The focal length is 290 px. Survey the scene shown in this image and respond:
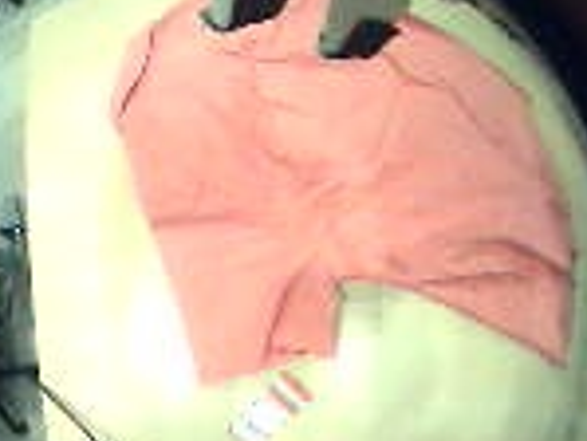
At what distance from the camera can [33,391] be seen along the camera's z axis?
2.693ft

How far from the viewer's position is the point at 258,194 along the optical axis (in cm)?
31.7

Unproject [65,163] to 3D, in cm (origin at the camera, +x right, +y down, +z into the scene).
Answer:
(-27.4, -10.2, 33.1)

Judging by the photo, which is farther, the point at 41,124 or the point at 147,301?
the point at 41,124

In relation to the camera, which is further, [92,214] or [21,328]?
[21,328]

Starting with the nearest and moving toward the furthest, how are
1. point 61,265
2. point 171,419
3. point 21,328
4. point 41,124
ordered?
1. point 171,419
2. point 61,265
3. point 41,124
4. point 21,328

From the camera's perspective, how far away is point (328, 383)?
0.293 meters

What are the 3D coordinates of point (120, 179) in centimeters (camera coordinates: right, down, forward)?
(-18.9, -6.2, 32.6)

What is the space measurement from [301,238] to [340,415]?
0.592 ft

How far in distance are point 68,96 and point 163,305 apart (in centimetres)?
33.0

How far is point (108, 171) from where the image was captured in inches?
12.95

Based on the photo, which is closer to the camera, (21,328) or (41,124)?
(41,124)

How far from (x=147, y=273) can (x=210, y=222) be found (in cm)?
8.9

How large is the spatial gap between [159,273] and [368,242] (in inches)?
8.46

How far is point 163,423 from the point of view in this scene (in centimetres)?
26.2

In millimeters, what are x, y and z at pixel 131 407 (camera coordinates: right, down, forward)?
(-171, 213, 262)

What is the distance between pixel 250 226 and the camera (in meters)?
0.315

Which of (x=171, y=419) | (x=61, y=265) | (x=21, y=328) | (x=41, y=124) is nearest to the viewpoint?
(x=171, y=419)

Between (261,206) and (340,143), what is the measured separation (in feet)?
0.324

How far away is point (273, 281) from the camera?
300 mm

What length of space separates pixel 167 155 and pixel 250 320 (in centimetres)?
19.2

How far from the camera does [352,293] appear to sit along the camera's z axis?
12.41 inches

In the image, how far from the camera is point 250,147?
32.7 centimetres
